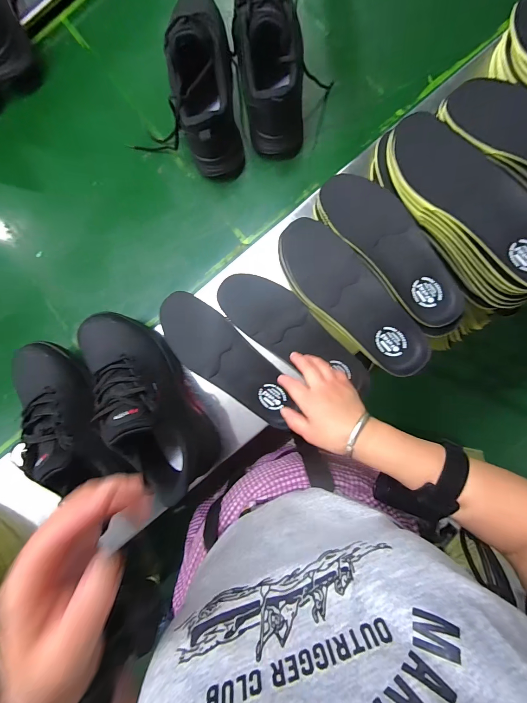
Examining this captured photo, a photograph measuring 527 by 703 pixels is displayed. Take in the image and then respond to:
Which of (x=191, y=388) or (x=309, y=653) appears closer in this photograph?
(x=309, y=653)

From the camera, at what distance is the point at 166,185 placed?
0.524m

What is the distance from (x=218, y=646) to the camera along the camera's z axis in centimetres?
19.0

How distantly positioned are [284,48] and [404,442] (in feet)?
1.745

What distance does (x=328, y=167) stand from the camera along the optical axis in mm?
506

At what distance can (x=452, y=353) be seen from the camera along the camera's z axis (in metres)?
1.245

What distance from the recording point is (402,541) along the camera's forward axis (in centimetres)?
21.9

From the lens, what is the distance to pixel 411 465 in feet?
0.998

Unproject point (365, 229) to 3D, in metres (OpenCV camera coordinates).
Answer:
(0.148, -0.177, 0.436)

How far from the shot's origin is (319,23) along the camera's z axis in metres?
0.511

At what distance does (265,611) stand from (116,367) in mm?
317

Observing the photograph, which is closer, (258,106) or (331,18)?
(258,106)

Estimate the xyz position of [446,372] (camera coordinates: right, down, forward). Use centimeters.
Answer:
(77.5, 8.7, 126.9)

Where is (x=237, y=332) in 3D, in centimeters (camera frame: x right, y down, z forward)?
(-4.0, -3.0, 47.0)

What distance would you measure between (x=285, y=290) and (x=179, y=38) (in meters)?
0.352

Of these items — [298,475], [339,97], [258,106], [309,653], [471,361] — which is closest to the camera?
[309,653]

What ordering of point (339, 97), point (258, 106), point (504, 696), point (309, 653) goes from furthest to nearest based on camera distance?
point (339, 97) → point (258, 106) → point (309, 653) → point (504, 696)

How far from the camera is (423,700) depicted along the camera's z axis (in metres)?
0.144

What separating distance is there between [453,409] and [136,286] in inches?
52.32

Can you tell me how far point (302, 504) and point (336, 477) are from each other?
9.7cm

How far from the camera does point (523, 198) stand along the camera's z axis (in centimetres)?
36.9

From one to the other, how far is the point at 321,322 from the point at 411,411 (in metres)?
1.125

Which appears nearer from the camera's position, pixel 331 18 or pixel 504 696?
pixel 504 696
